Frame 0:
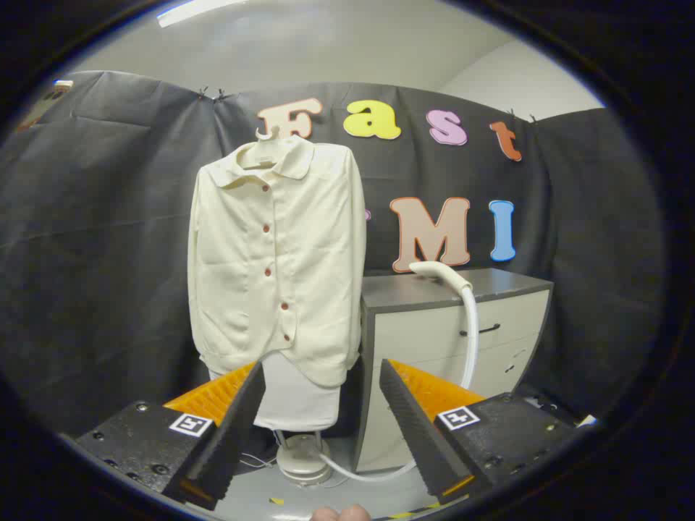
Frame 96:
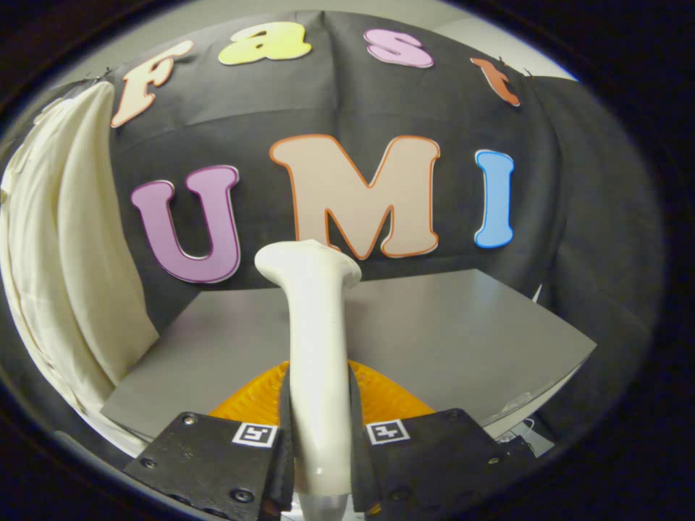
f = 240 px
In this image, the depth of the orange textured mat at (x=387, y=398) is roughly 92 mm.
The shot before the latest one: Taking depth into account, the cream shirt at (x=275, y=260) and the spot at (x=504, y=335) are 602 mm apart.
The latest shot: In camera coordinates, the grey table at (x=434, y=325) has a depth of 259 mm.
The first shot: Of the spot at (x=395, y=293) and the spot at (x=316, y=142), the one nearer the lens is the spot at (x=395, y=293).
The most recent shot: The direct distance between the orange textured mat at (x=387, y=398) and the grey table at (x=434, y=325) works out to 188 mm.
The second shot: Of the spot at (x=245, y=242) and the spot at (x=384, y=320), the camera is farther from the spot at (x=245, y=242).
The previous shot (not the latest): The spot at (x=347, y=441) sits 681 mm from the camera.
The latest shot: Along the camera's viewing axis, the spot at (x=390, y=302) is 328 mm out.
